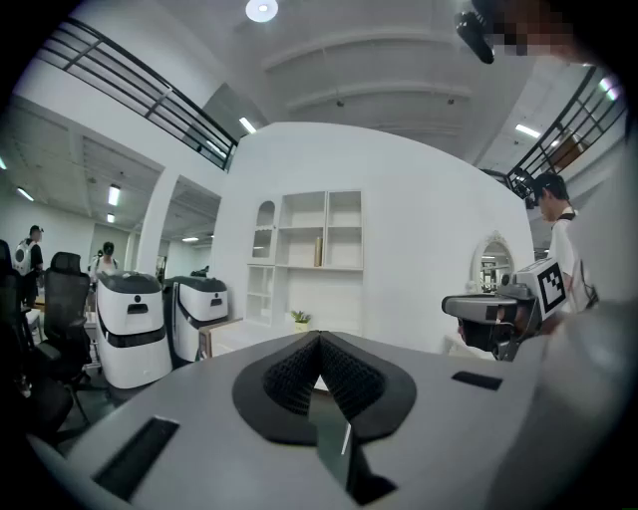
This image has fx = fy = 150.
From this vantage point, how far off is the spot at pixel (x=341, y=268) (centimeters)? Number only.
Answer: 108.1
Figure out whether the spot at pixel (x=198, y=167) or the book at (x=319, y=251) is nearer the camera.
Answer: book at (x=319, y=251)
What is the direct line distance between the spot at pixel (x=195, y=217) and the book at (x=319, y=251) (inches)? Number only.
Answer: 149.2
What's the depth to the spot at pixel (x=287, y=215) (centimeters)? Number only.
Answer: 139.7
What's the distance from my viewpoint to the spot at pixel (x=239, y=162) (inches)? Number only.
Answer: 83.7
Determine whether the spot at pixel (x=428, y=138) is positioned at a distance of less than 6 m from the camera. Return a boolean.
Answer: True
